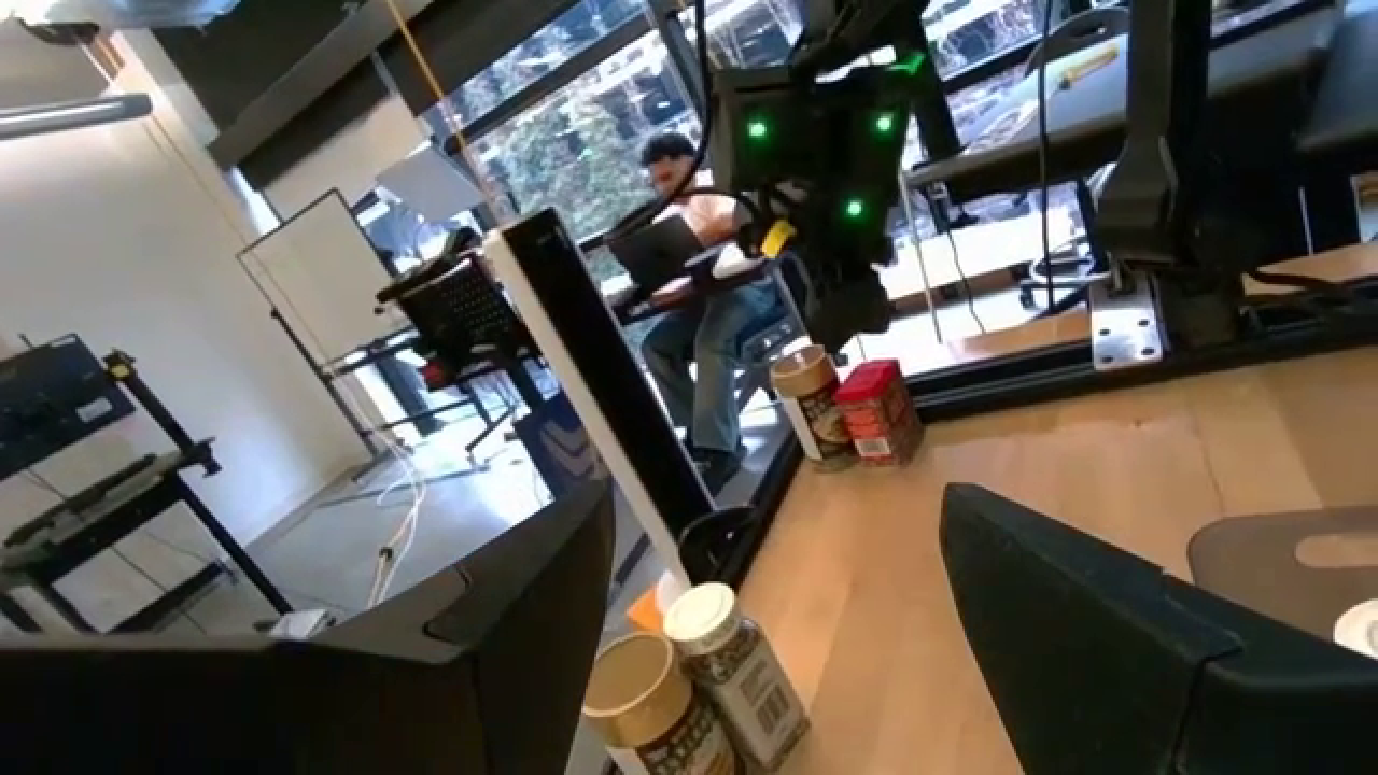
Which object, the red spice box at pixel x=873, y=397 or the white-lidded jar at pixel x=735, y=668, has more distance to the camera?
It's the red spice box.
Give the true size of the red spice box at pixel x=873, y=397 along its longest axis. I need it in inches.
It measures roughly 3.7 in.
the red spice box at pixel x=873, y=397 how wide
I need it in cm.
roughly 6.2 cm
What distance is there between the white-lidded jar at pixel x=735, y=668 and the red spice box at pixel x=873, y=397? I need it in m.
Roughly 0.299 m.
